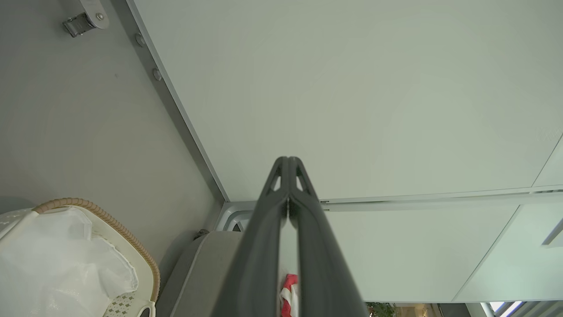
What's nearer the camera in this picture, the surface at (67, 46) or the surface at (319, 103)? -> the surface at (67, 46)
The surface at (500, 211) closer than the surface at (482, 255)? Write 1 for yes and 0 for no. -> 1
Compute the depth of the surface at (460, 84) in camera coordinates. Answer in m. No need to be exact. -> 0.55 meters
Quick one: depth of the surface at (517, 276) in m? No need to be exact. -> 1.06 meters
What's the depth to the surface at (272, 154) in m? No need to be exact. -> 0.77 meters
Say how far the surface at (460, 84) is from the surface at (482, 255). Answer in m. No need to be exact. -> 0.92 meters
Not the pixel distance, the real one: how far is the surface at (500, 211) from the surface at (517, 276) in m? No need to be exact. -> 0.61 meters
